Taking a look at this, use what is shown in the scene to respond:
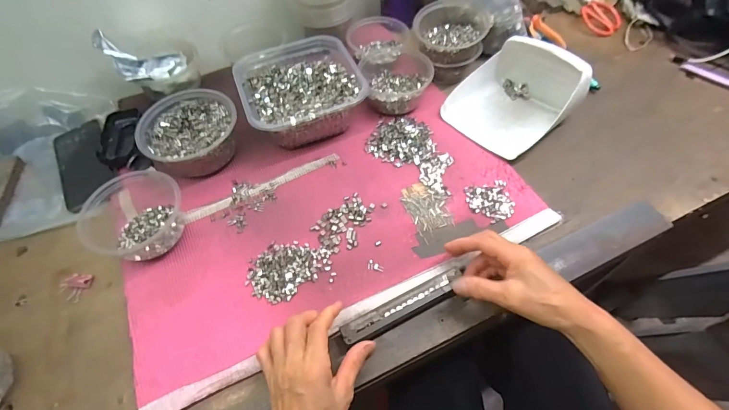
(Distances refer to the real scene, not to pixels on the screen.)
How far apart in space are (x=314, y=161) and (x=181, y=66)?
284 millimetres

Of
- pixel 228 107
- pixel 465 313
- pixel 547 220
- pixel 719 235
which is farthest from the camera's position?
pixel 719 235

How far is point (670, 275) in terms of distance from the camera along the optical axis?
852 mm

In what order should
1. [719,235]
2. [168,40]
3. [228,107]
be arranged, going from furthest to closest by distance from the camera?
[719,235]
[168,40]
[228,107]

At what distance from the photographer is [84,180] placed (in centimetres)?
57.9

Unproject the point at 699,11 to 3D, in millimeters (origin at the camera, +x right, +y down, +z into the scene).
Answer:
(609, -353, 675)

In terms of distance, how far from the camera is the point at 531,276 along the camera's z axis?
1.168 ft

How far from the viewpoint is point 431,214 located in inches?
19.16

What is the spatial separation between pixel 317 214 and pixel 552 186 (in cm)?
32.9

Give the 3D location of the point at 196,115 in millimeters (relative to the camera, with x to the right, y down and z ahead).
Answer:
(-250, -133, 553)

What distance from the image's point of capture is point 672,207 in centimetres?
48.4

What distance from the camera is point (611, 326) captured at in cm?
32.5

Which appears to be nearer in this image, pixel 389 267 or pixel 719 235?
pixel 389 267

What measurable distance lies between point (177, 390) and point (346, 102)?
398mm

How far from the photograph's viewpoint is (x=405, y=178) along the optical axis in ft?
1.711

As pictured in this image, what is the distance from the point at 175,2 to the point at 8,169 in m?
0.367

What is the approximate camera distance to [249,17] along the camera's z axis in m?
0.638

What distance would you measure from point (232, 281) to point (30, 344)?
23.5 cm

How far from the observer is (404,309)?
0.400 meters

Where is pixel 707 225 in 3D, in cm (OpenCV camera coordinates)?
(109.5, 6.7, 118.4)

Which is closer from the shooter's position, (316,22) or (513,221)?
(513,221)

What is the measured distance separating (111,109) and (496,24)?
2.164 feet

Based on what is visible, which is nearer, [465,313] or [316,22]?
[465,313]
